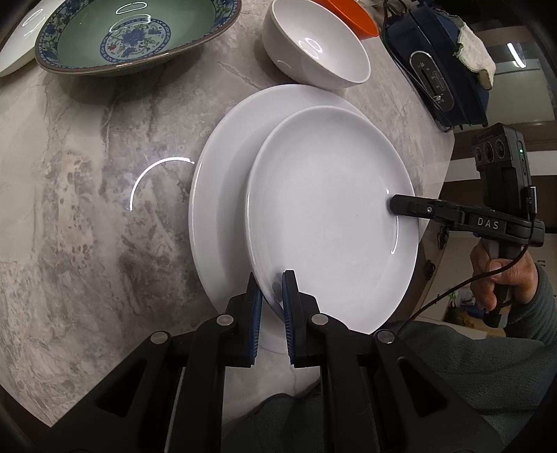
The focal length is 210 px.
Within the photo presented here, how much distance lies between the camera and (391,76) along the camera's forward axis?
287mm

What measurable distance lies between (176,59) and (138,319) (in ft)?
0.674

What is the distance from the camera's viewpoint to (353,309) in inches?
6.68

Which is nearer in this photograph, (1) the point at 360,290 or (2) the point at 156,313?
(2) the point at 156,313

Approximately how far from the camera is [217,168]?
126 mm

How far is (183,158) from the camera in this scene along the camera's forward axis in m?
0.135

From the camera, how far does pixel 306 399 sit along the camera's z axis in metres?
0.195

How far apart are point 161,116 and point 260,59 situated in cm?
11.4

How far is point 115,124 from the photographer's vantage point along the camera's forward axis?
0.107 metres

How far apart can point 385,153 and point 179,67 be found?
19.7cm

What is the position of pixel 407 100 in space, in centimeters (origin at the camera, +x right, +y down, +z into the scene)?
(27.3, -26.6, 31.7)

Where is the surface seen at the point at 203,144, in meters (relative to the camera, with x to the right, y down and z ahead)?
(-0.051, -0.063, 0.141)

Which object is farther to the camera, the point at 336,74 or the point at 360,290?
the point at 360,290

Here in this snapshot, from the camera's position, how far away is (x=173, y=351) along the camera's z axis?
0.062 metres

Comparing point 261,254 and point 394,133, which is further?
point 394,133

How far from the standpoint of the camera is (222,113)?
14.7 centimetres

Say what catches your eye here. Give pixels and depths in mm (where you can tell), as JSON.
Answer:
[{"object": "green patterned dish", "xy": [132, 31]}, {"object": "larger white plate", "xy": [219, 194], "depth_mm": 128}, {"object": "white bowl", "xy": [313, 41]}, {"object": "smaller white plate", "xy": [331, 216], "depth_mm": 168}]

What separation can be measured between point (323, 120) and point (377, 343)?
0.144m
